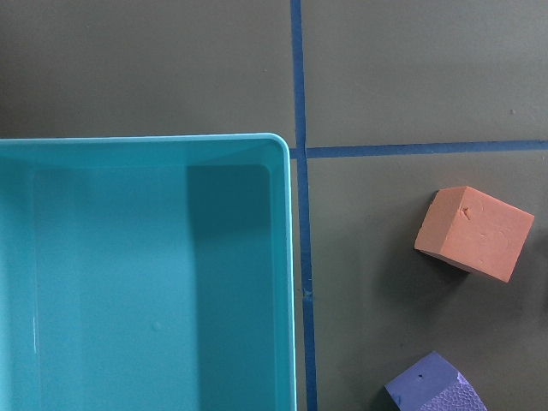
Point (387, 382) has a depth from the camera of 384 millimetres.
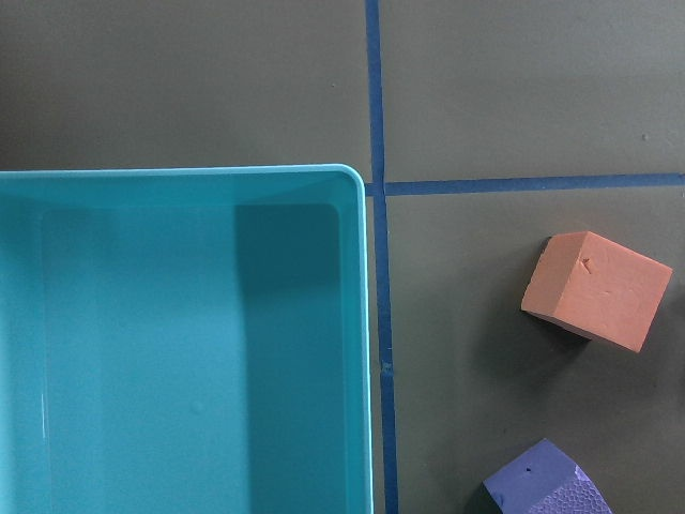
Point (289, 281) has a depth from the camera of 373 millimetres.
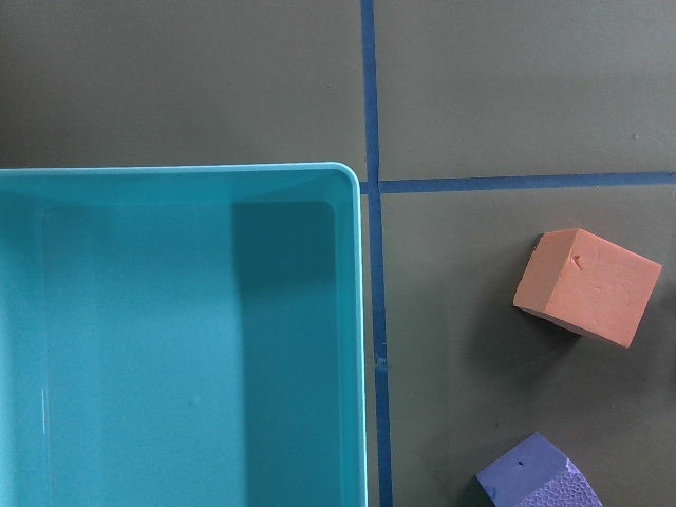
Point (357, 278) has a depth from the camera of 279 millimetres.
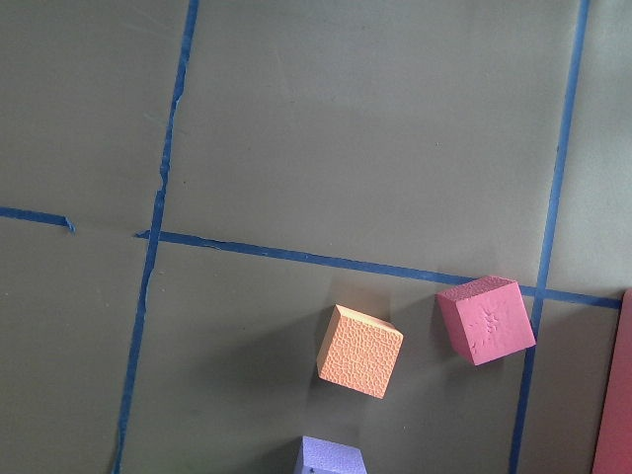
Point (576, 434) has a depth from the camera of 475 millimetres.
